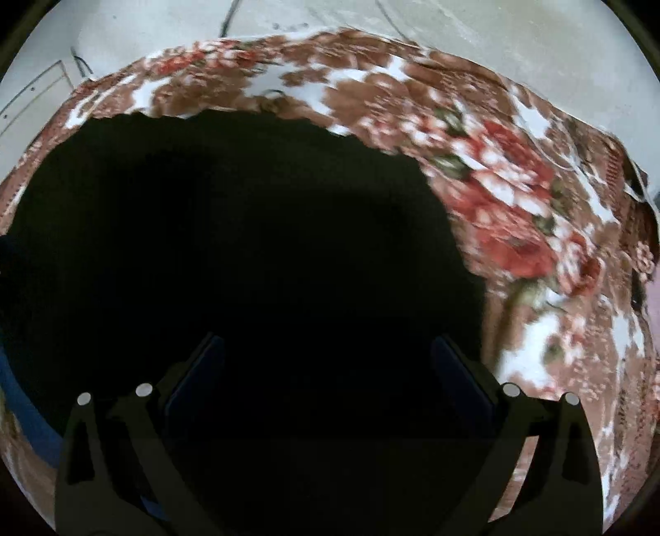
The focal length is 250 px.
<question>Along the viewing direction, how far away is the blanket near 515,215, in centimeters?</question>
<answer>Approximately 23.5 centimeters.</answer>
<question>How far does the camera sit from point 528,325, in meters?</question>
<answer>That's 0.166 meters.</answer>
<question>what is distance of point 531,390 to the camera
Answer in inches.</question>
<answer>Depth: 5.6 inches.</answer>
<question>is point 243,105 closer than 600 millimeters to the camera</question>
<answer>Yes.</answer>
